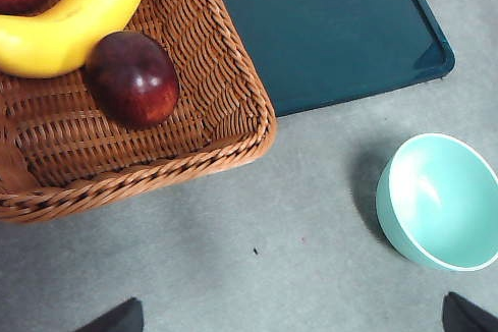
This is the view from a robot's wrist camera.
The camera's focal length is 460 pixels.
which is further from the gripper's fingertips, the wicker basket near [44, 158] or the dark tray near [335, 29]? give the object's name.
The dark tray.
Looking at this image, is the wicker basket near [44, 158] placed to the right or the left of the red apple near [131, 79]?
Left.
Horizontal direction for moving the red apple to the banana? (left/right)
Left.
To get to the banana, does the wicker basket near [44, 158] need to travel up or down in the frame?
Up.
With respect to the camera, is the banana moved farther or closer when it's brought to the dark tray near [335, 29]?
Farther.
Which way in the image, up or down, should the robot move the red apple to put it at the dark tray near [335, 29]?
Up.
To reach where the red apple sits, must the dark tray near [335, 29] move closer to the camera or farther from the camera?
Closer.
